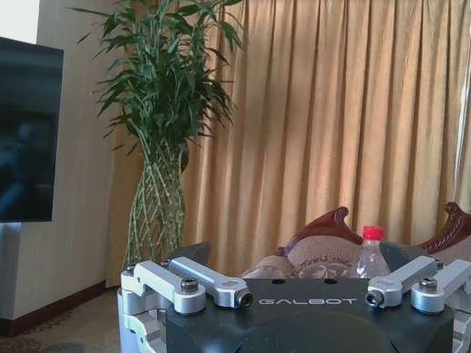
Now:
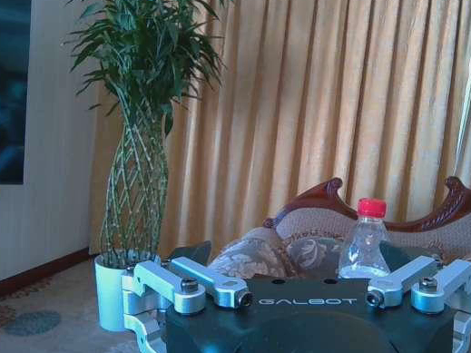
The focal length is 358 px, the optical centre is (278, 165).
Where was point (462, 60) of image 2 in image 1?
[454, 93]
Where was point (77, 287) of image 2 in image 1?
[97, 319]
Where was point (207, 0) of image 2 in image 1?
[217, 48]
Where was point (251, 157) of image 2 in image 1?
[261, 189]
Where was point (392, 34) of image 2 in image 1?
[388, 72]
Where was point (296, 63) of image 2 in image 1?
[300, 100]
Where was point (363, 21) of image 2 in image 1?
[360, 61]
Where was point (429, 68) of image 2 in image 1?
[424, 102]
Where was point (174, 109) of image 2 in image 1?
[189, 147]
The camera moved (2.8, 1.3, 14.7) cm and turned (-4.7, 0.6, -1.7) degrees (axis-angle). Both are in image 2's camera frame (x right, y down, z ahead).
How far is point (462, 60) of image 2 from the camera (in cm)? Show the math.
Match in image 1: (454, 93)
Lens distortion: small
Corrected for the turn = (454, 93) rotated by (4.7, -0.6, 1.7) degrees = (455, 68)
Disparity in y = 68 - 60 = 8 px, too small to triangulate
Depth by eye ≈ 216.7 cm
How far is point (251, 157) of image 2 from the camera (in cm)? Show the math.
Match in image 1: (261, 189)
Lens distortion: small
Corrected for the turn = (261, 189) rotated by (4.7, -0.6, 1.7) degrees = (257, 159)
Disparity in x = 257 - 251 = 6 px, too small to triangulate
Depth by eye ≈ 248.2 cm
